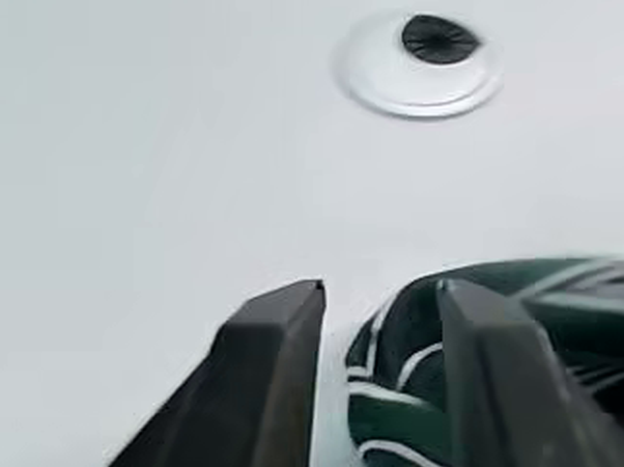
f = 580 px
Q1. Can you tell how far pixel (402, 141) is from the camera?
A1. Its depth is about 18.9 centimeters.

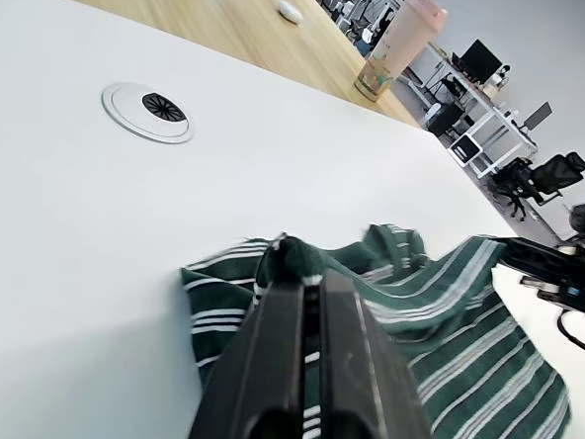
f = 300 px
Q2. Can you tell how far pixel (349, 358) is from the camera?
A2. Its depth is about 5.8 centimeters.

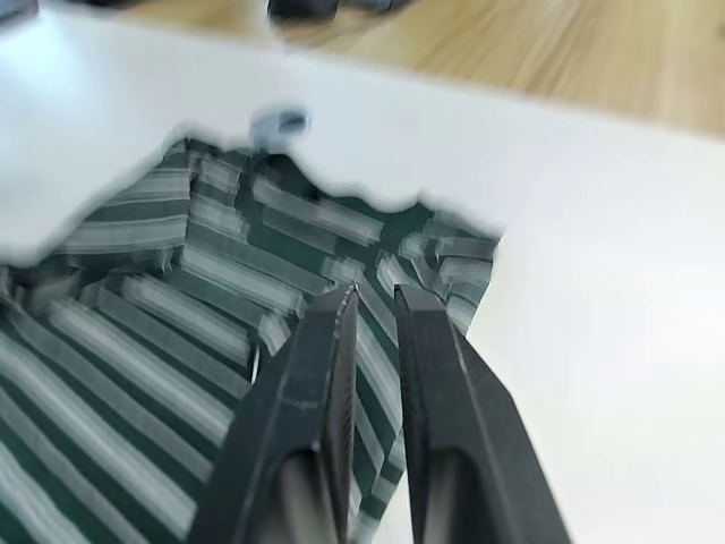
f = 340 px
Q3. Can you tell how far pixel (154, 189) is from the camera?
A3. Its depth is about 27.4 centimeters.

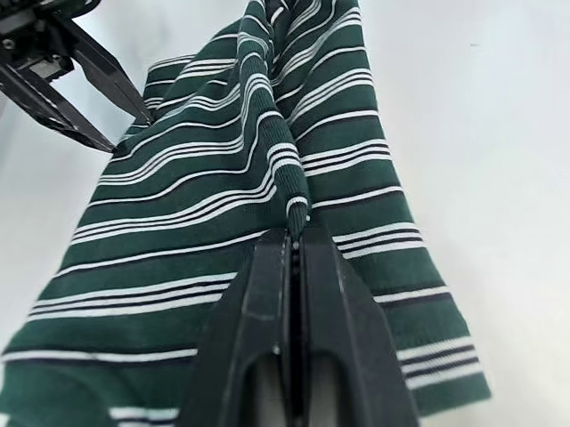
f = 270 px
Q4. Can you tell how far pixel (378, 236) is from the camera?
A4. Its depth is about 9.3 centimeters.

